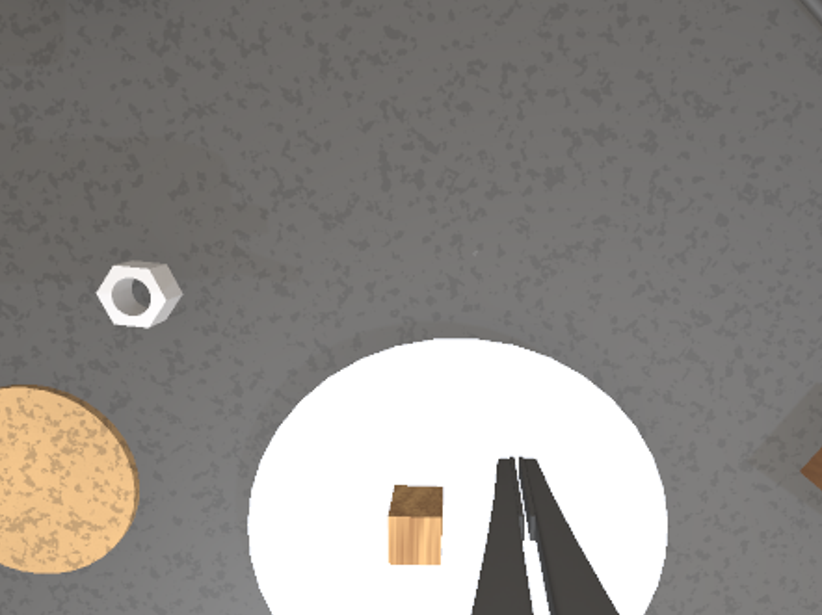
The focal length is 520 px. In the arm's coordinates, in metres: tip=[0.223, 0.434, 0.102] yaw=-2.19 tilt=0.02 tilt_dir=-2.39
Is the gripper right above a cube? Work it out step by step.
Cube: pixel (415, 526)
Going straight down, the gripper lands at: (487, 324)
Error right in the image ≈ -0.033 m
Error up in the image ≈ -0.081 m
Image right, in the arm's axes = (cos(yaw), sin(yaw)) = (cos(-2.19), sin(-2.19)) = (-0.580, -0.814)
Image up, in the arm's axes = (-sin(yaw), cos(yaw)) = (0.814, -0.580)
Move = error right · image right + error up · image up = -0.033 · (-0.580, -0.814) + (-0.081) · (0.814, -0.580) = (-0.047, 0.074) m
New position = tip + move = (0.223, 0.434) + (-0.047, 0.074) = (0.176, 0.508) m
Length of the move = √((-0.047)² + 0.074²) = 0.088 m
Lined up (within 0.02 m)? 0.088 ≥ 0.02, so no
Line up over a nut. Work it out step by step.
Nut: pixel (125, 300)
Going straight down, the gripper lands at: (487, 324)
Error right in the image ≈ -0.159 m
Error up in the image ≈ 0.016 m
Image right, in the arm's axes = (cos(yaw), sin(yaw)) = (cos(-2.19), sin(-2.19)) = (-0.580, -0.814)
Image up, in the arm's axes = (-sin(yaw), cos(yaw)) = (0.814, -0.580)
Move = error right · image right + error up · image up = -0.159 · (-0.580, -0.814) + 0.016 · (0.814, -0.580) = (0.105, 0.120) m
New position = tip + move = (0.223, 0.434) + (0.105, 0.120) = (0.328, 0.554) m
Length of the move = √(0.105² + 0.120²) = 0.159 m
Lined up before the move (within 0.02 m)? 0.159 ≥ 0.02, so no
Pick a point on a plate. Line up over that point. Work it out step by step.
Plate: pixel (454, 448)
Going straight down, the gripper lands at: (487, 324)
Error right in the image ≈ -0.016 m
Error up in the image ≈ -0.058 m
Image right, in the arm's axes = (cos(yaw), sin(yaw)) = (cos(-2.19), sin(-2.19)) = (-0.580, -0.814)
Image up, in the arm's axes = (-sin(yaw), cos(yaw)) = (0.814, -0.580)
Move = error right · image right + error up · image up = -0.016 · (-0.580, -0.814) + (-0.058) · (0.814, -0.580) = (-0.038, 0.047) m
New position = tip + move = (0.223, 0.434) + (-0.038, 0.047) = (0.185, 0.481) m
Length of the move = √((-0.038)² + 0.047²) = 0.060 m
Lined up before the move (within 0.02 m)? 0.060 ≥ 0.02, so no
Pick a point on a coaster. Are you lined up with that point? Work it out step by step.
Coaster: pixel (51, 480)
Going straight down, the gripper lands at: (487, 324)
Error right in the image ≈ -0.207 m
Error up in the image ≈ -0.071 m
Image right, in the arm's axes = (cos(yaw), sin(yaw)) = (cos(-2.19), sin(-2.19)) = (-0.580, -0.814)
Image up, in the arm's axes = (-sin(yaw), cos(yaw)) = (0.814, -0.580)
Move = error right · image right + error up · image up = -0.207 · (-0.580, -0.814) + (-0.071) · (0.814, -0.580) = (0.062, 0.210) m
New position = tip + move = (0.223, 0.434) + (0.062, 0.210) = (0.285, 0.644) m
Length of the move = √(0.062² + 0.210²) = 0.219 m
Lined up (within 0.02 m)? 0.219 ≥ 0.02, so no
